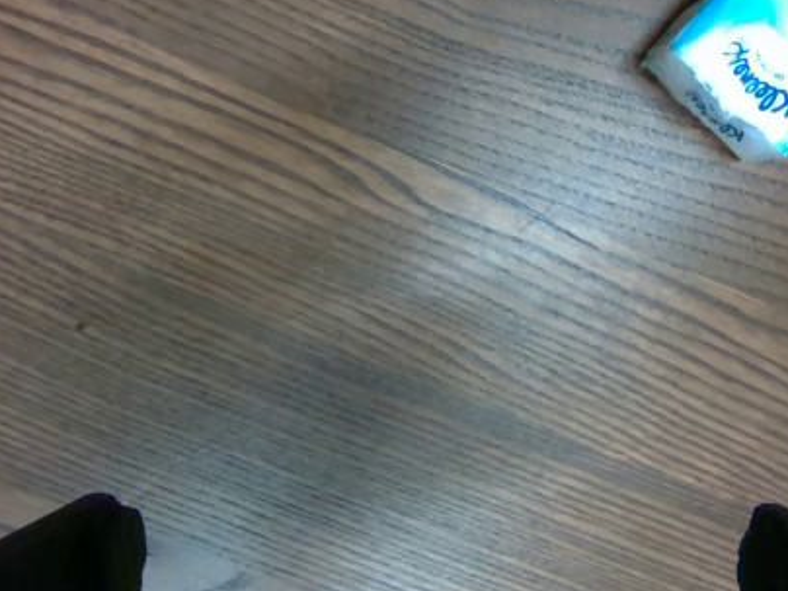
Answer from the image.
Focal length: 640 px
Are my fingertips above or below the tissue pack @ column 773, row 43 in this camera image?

The fingertips appear below the tissue pack @ column 773, row 43 in the camera image.

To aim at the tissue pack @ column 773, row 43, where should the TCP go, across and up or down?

Shift it 101 mm to the right and 60 mm up.

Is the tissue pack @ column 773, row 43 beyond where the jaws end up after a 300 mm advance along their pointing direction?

nope

